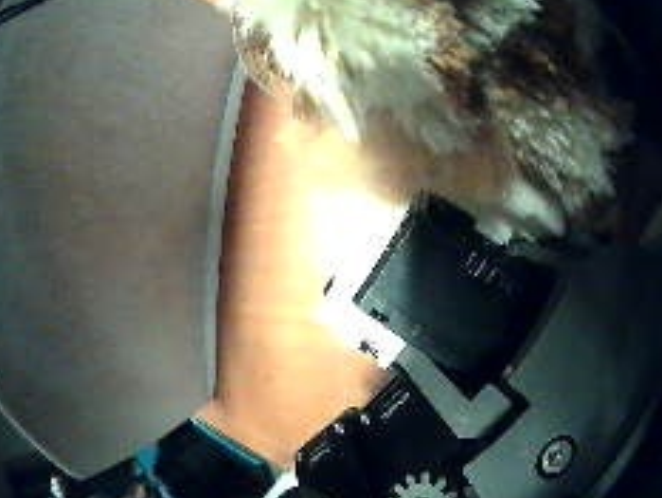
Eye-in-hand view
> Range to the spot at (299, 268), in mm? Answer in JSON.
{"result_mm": 110}
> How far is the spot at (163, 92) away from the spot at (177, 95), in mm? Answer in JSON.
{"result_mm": 8}
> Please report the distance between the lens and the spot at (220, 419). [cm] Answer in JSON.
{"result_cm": 18.5}
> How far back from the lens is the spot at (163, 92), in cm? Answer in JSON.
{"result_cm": 6.2}
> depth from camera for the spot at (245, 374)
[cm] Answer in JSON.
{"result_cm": 14.5}
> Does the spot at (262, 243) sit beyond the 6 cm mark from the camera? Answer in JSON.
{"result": true}
